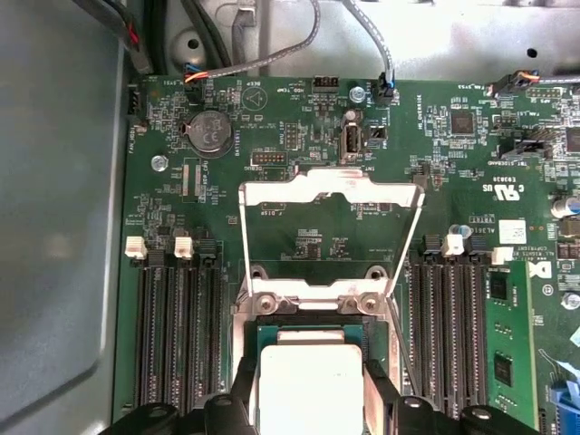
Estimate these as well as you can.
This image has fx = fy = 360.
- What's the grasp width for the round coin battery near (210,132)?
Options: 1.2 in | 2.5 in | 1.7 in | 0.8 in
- 0.8 in
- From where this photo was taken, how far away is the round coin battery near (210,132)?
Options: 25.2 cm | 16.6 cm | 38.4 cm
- 16.6 cm
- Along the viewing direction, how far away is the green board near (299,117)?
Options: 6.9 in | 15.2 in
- 6.9 in
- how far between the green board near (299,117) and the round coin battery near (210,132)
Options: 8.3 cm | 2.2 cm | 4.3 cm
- 4.3 cm
